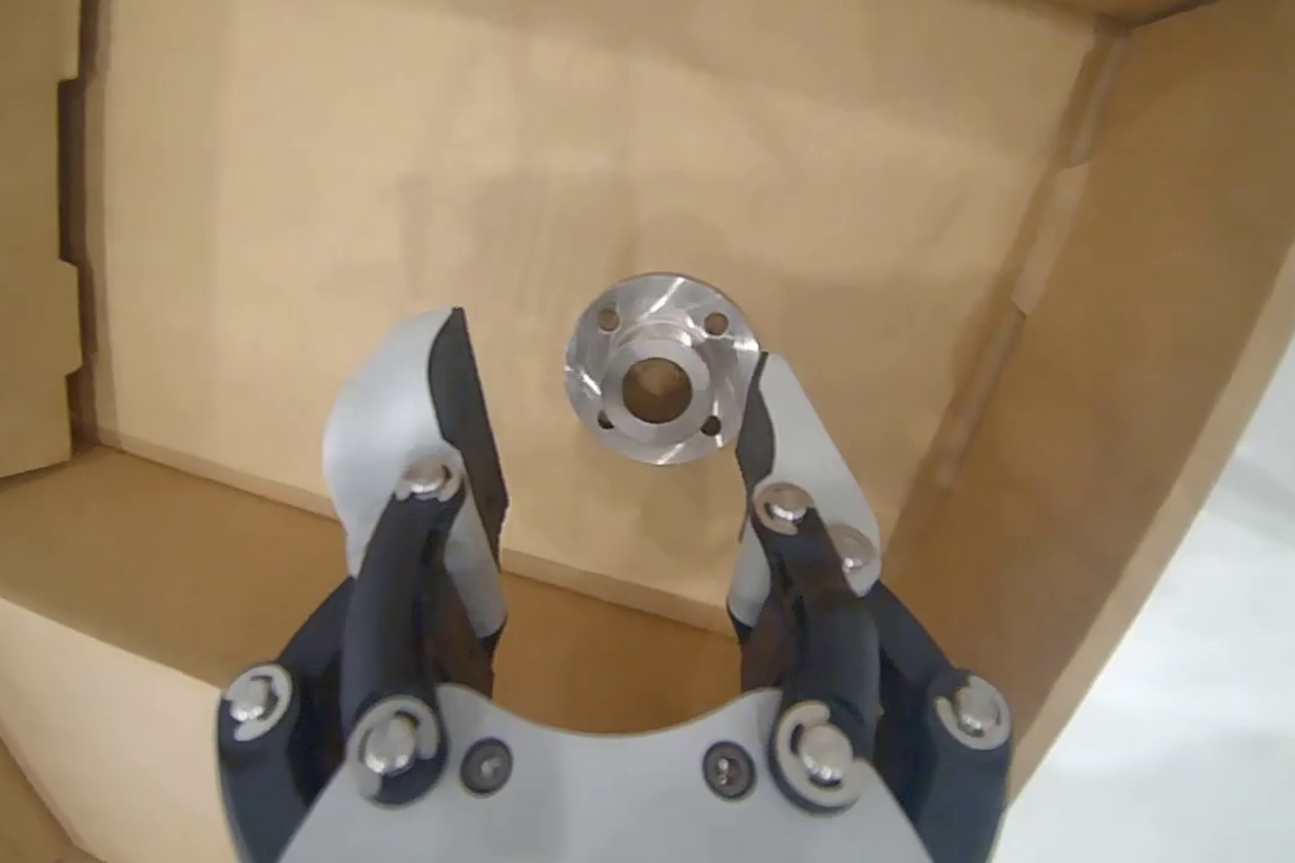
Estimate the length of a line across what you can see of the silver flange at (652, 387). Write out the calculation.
True size ≈ 5.2 cm
Endpoints: (633, 458), (684, 276)
Apparent size = √((684 − 633)² + (458 − 276)²) = 189 px
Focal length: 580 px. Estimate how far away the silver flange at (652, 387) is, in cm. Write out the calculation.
Depth = focal length × true size ÷ apparent size = 580 × 5.2 ÷ 189 = 16.0 cm
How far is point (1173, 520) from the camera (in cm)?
9.9
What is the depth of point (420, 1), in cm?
15.1
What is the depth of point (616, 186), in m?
0.16
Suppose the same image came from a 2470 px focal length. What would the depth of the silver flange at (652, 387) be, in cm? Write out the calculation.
Depth = focal length × true size ÷ apparent size = 2470 × 5.2 ÷ 189 = 68.0 cm
